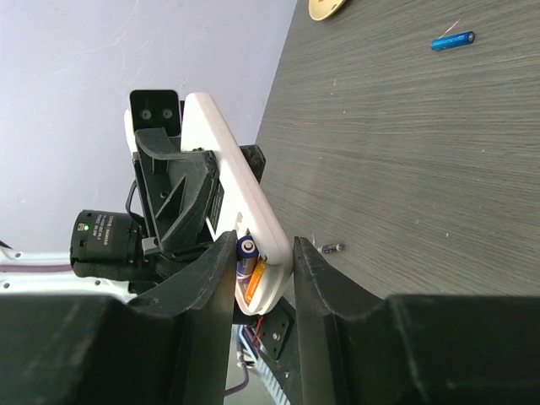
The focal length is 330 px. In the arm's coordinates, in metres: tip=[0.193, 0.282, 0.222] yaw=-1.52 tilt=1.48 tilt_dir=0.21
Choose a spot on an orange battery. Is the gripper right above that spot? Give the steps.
Orange battery: at (261, 266)
Going straight down, the gripper lands at: (513, 295)
Gap right in the picture ≈ 0.002 m
Gap up in the picture ≈ -0.012 m (measured parallel to the ground, though from here the point appears above the landing spot)
Picture right, in the arm's axes = (cos(yaw), sin(yaw)) = (cos(-1.52), sin(-1.52)) = (0.051, -0.999)
Picture up, in the arm's axes = (-sin(yaw), cos(yaw)) = (0.999, 0.051)
Move = gap right × picture right + gap up × picture up = 0.002 × (0.051, -0.999) + (-0.012) × (0.999, 0.051) = (-0.012, -0.003) m
Goal = tip + move = (0.193, 0.282) + (-0.012, -0.003) = (0.181, 0.279) m
Distance to move = √((-0.012)² + (-0.003)²) = 0.012 m
Lined up (within 0.02 m)? 0.012 < 0.02, so yes
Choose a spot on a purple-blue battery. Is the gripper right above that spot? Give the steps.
Purple-blue battery: at (246, 249)
Going straight down, the gripper lands at: (513, 295)
Gap right in the picture ≈ 0.017 m (measured parallel to the ground, though from here the point appears left of the landing spot)
Gap up in the picture ≈ -0.012 m (measured parallel to the ground, though from here the point appears above the landing spot)
Picture right, in the arm's axes = (cos(yaw), sin(yaw)) = (cos(-1.52), sin(-1.52)) = (0.051, -0.999)
Picture up, in the arm's axes = (-sin(yaw), cos(yaw)) = (0.999, 0.051)
Move = gap right × picture right + gap up × picture up = 0.017 × (0.051, -0.999) + (-0.012) × (0.999, 0.051) = (-0.011, -0.018) m
Goal = tip + move = (0.193, 0.282) + (-0.011, -0.018) = (0.182, 0.264) m
Distance to move = √((-0.011)² + (-0.018)²) = 0.021 m
Lined up (within 0.02 m)? 0.021 ≥ 0.02, so no
